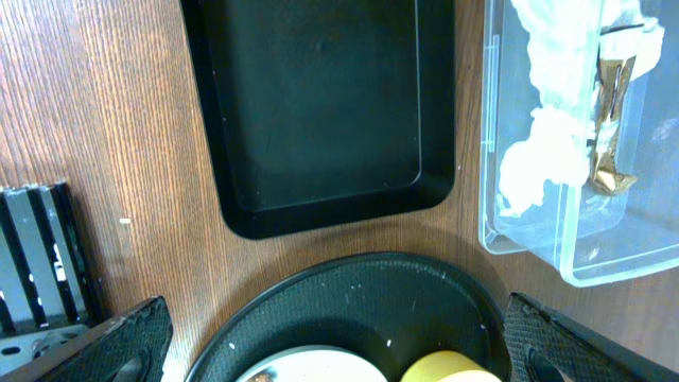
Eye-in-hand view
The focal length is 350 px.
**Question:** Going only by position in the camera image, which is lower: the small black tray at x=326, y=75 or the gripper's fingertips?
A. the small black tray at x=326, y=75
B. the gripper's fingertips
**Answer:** B. the gripper's fingertips

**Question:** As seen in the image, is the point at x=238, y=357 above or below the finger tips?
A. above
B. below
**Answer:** B. below

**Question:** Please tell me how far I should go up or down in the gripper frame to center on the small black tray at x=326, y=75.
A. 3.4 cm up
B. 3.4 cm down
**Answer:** A. 3.4 cm up

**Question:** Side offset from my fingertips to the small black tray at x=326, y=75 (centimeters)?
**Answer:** 1.2 cm to the left

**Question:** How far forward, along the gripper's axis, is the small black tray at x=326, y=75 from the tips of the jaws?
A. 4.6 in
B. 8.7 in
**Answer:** B. 8.7 in

